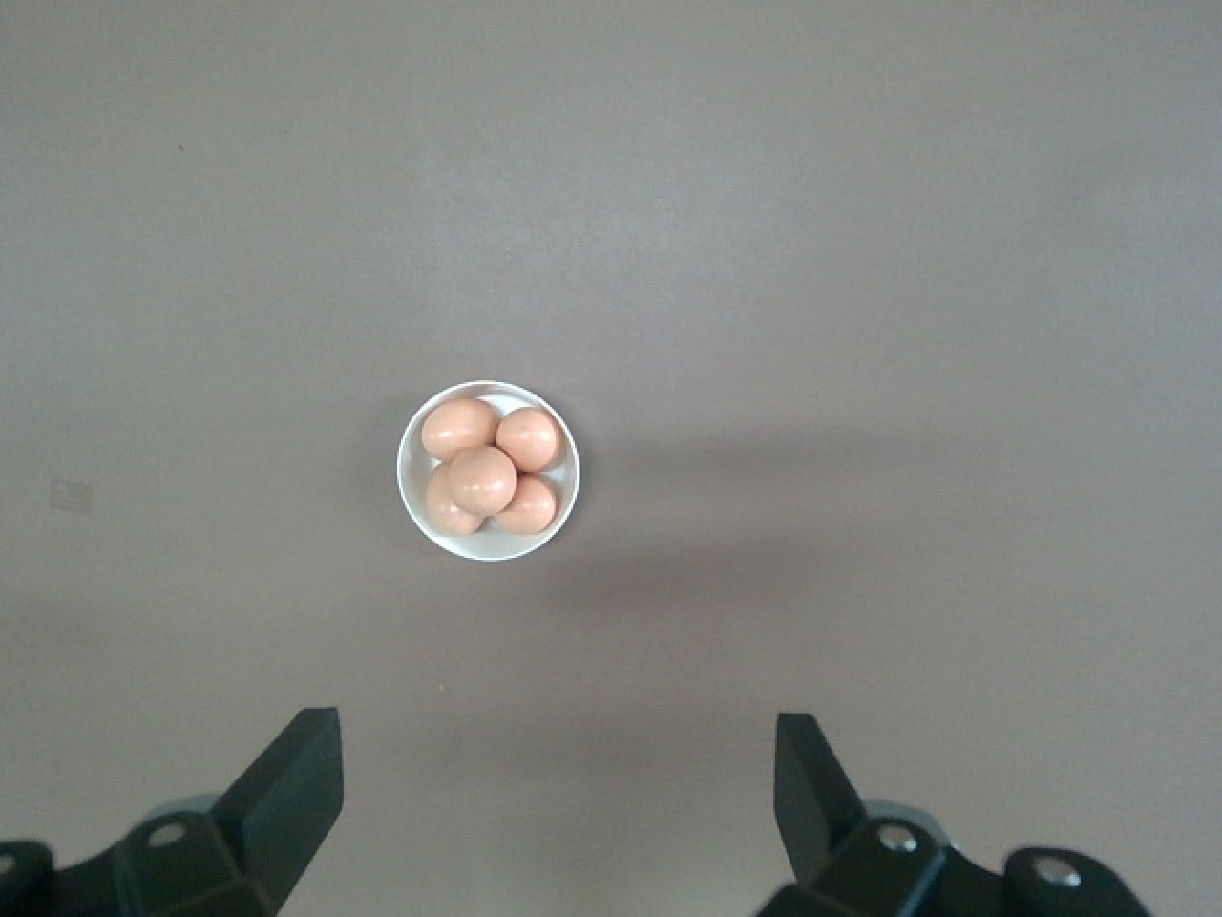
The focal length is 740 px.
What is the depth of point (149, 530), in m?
0.538
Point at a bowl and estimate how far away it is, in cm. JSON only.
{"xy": [489, 543], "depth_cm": 50.0}
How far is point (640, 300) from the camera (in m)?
0.504
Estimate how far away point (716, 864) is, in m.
0.580
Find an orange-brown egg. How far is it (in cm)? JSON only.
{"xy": [527, 434], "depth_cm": 47.4}
